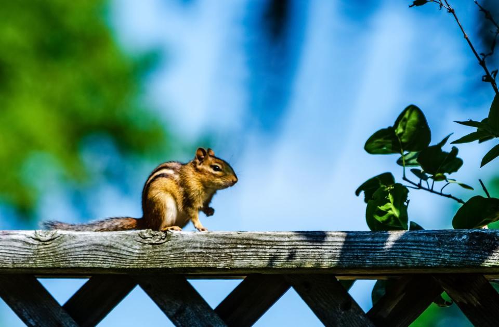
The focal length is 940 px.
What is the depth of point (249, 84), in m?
0.487
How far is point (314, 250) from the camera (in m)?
0.709
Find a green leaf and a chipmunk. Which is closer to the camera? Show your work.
Green leaf: at (412, 129), depth ≈ 81.0 cm
Chipmunk: at (170, 197), depth ≈ 93.5 cm
Comparison: 81.0 < 93.5
Answer: green leaf
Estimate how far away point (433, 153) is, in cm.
80.5
